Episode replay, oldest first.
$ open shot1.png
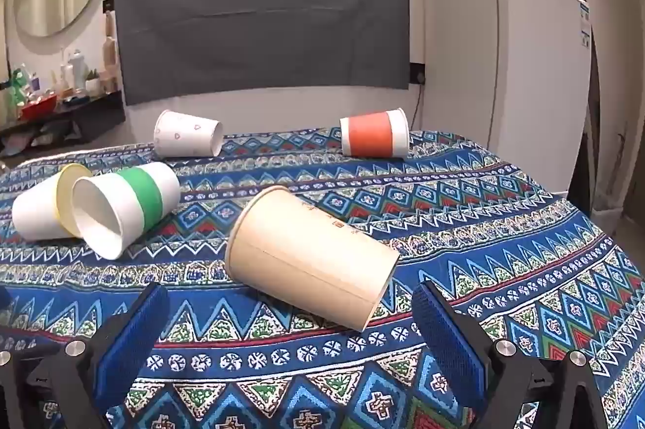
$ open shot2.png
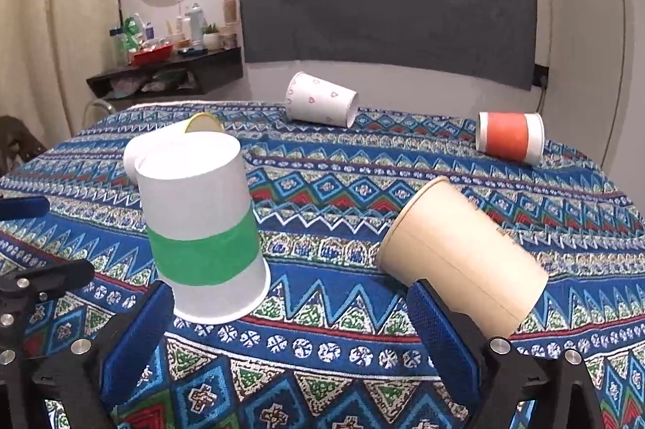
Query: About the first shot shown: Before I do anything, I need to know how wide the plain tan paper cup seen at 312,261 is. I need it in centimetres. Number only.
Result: 5.5
